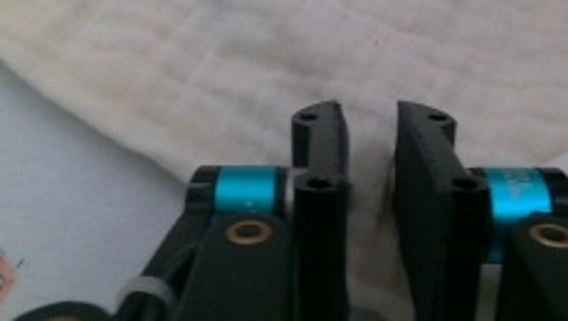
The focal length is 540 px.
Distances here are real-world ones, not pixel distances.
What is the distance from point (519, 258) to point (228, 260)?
1.41 inches

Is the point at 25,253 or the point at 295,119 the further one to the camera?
the point at 25,253

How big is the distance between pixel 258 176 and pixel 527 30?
0.090 m

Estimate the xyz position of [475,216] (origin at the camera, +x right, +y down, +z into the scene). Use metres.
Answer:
(0.026, 0.008, 0.072)

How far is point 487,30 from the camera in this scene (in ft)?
0.435

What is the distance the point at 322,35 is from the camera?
0.437 feet

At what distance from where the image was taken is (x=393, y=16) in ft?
0.443

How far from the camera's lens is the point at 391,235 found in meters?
0.096

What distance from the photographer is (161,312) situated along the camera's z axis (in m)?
0.065

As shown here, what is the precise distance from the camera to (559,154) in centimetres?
10.6

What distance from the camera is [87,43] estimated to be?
134 mm

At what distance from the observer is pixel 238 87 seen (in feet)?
0.420

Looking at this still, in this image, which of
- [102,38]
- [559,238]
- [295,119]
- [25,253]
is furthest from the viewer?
[102,38]

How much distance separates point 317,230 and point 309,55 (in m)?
0.066

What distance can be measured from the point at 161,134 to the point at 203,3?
0.038 meters

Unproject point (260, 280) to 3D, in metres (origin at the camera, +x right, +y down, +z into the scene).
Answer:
(-0.003, 0.014, 0.062)

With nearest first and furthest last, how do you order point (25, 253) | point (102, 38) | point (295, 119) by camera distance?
point (295, 119)
point (25, 253)
point (102, 38)

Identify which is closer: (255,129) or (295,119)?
(295,119)

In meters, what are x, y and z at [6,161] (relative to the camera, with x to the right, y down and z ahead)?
(-0.061, 0.000, 0.122)

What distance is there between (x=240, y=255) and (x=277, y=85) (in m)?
0.068

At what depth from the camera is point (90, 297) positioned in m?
0.110

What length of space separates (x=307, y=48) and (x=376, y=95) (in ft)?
0.070

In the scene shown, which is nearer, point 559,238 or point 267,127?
point 559,238
